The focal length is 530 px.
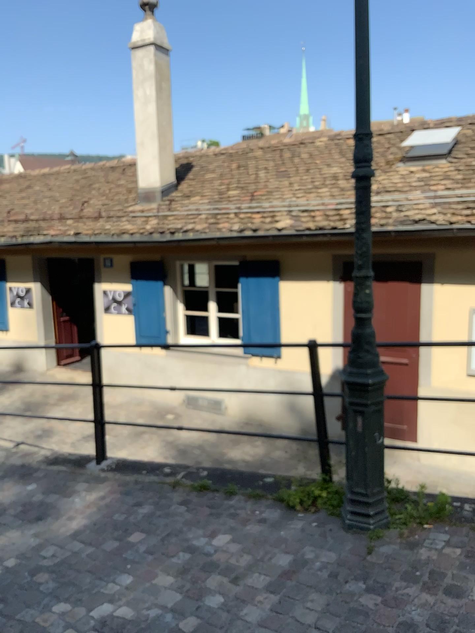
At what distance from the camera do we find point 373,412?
2.80 metres

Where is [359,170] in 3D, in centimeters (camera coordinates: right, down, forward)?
(60, -72, 269)

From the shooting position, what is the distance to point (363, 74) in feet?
8.71

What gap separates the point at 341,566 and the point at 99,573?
4.06 ft

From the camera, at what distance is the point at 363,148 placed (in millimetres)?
2717

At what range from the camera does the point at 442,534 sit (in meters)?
2.78

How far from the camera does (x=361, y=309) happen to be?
2.77 m

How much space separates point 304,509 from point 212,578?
2.53ft

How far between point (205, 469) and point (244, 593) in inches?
59.4

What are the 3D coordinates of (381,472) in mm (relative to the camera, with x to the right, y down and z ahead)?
(779, 863, 2926)

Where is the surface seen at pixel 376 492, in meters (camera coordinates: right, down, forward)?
(0.74, 0.95, 2.87)

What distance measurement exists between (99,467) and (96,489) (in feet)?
1.58

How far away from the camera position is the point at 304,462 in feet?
12.2

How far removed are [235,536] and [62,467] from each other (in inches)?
82.4

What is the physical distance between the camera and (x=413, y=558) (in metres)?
2.58

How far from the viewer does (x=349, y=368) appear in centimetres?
280

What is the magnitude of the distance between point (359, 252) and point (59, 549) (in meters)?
2.36

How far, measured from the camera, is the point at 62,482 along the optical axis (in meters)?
4.14
